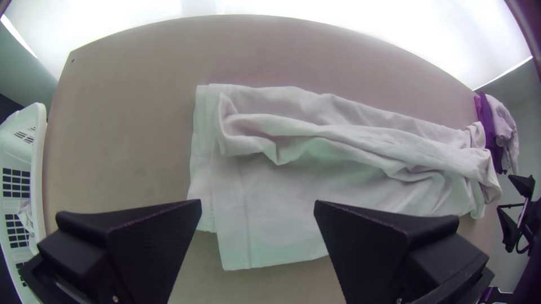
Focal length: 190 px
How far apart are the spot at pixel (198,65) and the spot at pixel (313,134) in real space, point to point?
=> 0.135 metres
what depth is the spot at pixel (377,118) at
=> 0.180 metres
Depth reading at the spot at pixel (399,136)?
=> 0.162 metres
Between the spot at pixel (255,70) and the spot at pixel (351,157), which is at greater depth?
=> the spot at pixel (255,70)
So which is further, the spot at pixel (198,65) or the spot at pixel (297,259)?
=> the spot at pixel (198,65)
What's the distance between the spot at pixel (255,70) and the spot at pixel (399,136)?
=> 0.167 metres
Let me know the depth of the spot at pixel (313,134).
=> 0.146 metres
